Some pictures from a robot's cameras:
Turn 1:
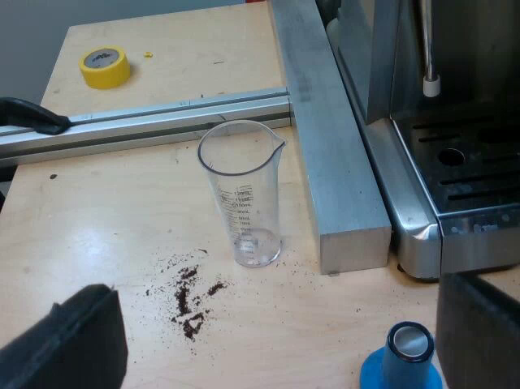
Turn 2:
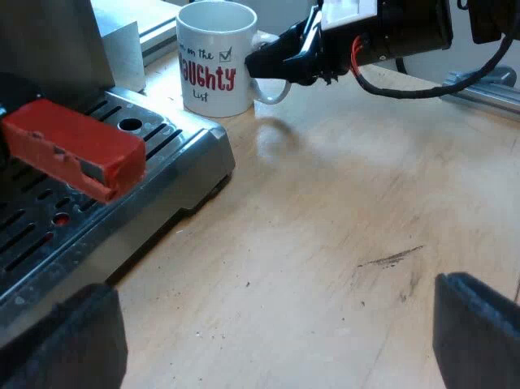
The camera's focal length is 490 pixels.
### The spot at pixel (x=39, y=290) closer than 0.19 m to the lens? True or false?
False.

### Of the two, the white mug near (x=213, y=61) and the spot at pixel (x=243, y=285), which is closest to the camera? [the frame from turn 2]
The spot at pixel (x=243, y=285).

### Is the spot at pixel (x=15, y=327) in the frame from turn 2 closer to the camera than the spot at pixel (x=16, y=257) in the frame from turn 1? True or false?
True.

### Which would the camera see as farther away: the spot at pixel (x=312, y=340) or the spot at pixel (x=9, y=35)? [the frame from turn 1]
The spot at pixel (x=9, y=35).

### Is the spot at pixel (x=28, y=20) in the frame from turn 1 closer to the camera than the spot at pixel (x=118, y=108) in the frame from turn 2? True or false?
False.

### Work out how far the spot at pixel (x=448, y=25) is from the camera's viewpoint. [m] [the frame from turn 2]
0.385 m.

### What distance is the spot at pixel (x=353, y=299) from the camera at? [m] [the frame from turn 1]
0.372 m.

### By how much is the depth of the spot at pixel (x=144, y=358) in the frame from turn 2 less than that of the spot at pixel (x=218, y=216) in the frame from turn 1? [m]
0.126 m.

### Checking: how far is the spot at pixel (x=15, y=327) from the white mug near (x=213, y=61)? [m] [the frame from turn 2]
0.307 m.

